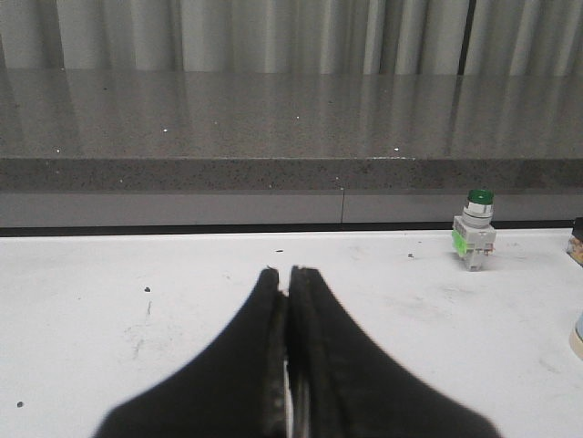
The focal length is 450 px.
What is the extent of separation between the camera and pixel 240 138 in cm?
57.2

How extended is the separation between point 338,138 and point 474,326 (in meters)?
0.285

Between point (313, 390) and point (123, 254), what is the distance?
45.0 cm

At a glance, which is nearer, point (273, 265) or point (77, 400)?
point (77, 400)

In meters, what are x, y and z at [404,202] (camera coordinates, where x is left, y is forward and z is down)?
(-0.136, 0.539, 0.004)

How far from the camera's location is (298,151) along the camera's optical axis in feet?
1.725

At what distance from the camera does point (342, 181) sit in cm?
51.7

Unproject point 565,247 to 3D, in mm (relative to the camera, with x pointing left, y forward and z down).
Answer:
(-315, 520, 56)

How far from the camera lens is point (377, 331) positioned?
15.08 inches

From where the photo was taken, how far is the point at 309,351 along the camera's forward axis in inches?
3.35

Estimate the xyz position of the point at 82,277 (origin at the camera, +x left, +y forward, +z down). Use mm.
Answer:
(207, 445, 78)

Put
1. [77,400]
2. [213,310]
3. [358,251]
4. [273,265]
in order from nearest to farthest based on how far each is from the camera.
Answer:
[77,400]
[213,310]
[273,265]
[358,251]

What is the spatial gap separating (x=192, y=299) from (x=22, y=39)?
0.925 metres

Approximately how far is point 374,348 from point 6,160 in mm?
518

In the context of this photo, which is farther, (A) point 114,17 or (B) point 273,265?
(A) point 114,17

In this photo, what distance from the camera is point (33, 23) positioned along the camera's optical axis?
3.362 ft

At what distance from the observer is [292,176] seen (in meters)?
0.512

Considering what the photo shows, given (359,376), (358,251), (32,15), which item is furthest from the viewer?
(32,15)

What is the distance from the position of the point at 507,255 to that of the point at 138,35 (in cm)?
92.0

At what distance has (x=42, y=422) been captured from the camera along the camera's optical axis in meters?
0.293

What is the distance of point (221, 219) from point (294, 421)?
44.9 cm

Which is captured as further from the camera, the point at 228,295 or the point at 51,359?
the point at 228,295

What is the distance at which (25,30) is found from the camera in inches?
40.27
